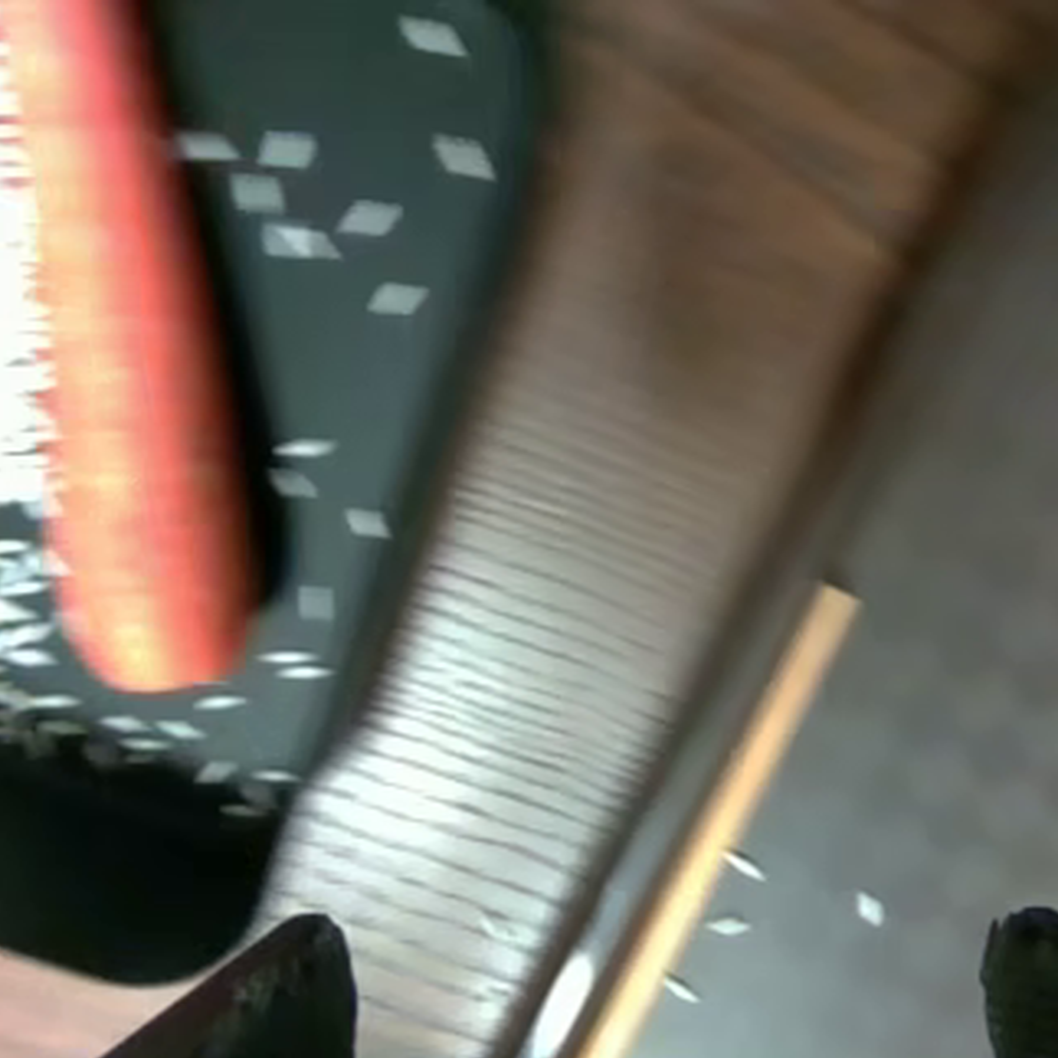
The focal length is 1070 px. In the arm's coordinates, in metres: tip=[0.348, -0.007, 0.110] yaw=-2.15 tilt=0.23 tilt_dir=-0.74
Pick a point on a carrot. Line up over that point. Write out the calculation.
Carrot: pixel (152, 519)
Spot straight below the gripper: (647, 625)
Gap right in the image ≈ -0.081 m
Gap up in the image ≈ 0.026 m
Image right, in the arm's axes = (cos(yaw), sin(yaw)) = (cos(-2.15), sin(-2.15)) = (-0.547, -0.837)
Image up, in the arm's axes = (-sin(yaw), cos(yaw)) = (0.837, -0.547)
Move = gap right · image right + gap up · image up = -0.081 · (-0.547, -0.837) + 0.026 · (0.837, -0.547) = (0.066, 0.054) m
Goal = tip + move = (0.348, -0.007) + (0.066, 0.054) = (0.414, 0.047) m
Distance to move = √(0.066² + 0.054²) = 0.085 m
Lined up before moving (within 0.02 m)? 0.085 ≥ 0.02, so no
